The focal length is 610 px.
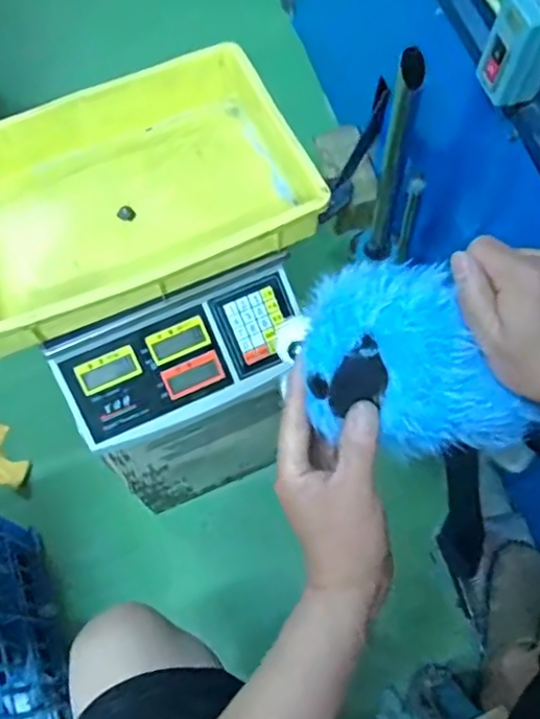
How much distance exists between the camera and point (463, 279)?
400mm

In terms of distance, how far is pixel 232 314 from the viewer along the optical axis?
64.7cm

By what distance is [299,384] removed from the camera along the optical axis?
403 millimetres

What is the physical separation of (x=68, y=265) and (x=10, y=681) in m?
0.529

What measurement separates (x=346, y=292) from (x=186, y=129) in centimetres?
37.7

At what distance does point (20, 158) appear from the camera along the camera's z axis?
671mm

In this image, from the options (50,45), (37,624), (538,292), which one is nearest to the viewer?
(538,292)

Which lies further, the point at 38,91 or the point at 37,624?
the point at 38,91

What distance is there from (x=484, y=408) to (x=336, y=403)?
0.107 metres

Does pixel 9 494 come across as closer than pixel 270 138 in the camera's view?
No

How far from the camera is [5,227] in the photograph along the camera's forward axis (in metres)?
0.668

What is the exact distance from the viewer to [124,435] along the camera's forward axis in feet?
2.105

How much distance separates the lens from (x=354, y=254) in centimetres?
114.3

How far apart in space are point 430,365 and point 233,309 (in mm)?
301

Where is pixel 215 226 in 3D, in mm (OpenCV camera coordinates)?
(-57, -138, 647)

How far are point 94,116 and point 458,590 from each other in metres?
0.820

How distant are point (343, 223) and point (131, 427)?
75.1 centimetres

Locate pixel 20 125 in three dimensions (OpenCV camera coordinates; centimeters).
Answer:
(-26.6, -24.8, 66.5)

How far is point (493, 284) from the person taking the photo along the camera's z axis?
0.392m

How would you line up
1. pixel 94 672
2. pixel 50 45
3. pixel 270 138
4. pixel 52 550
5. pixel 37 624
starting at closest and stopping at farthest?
pixel 94 672, pixel 270 138, pixel 37 624, pixel 52 550, pixel 50 45

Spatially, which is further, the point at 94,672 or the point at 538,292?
the point at 94,672

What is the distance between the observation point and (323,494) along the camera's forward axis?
0.393m

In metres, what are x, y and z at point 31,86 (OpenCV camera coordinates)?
(-0.808, -0.923, 2.124)
